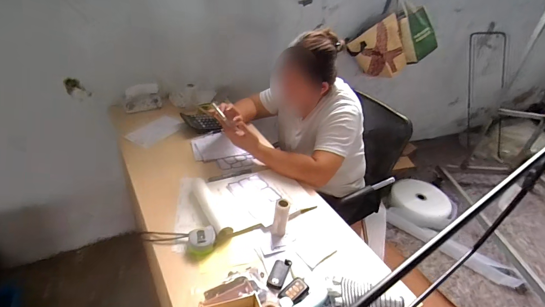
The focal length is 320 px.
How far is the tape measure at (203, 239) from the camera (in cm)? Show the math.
Opposite edges: (201, 227), (201, 256)
Physical size ≈ 6.9 cm
Size in the image = 256 - 227 = 29 px
Distance = focal length × physical size / size in the image = 320 × 6.9 / 29 = 76.1 cm
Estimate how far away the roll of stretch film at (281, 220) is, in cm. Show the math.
Opposite edges: (284, 199), (277, 236)
Physical size ≈ 9.7 cm
Size in the image = √((284 - 277)² + (236 - 199)²) = 38 px
Distance = focal length × physical size / size in the image = 320 × 9.7 / 38 = 81.7 cm
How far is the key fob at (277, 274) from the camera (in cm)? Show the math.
Opposite edges: (285, 259), (272, 288)
Physical size ≈ 7.4 cm
Size in the image = √((285 - 272)² + (288 - 259)²) = 32 px
Distance = focal length × physical size / size in the image = 320 × 7.4 / 32 = 74.0 cm
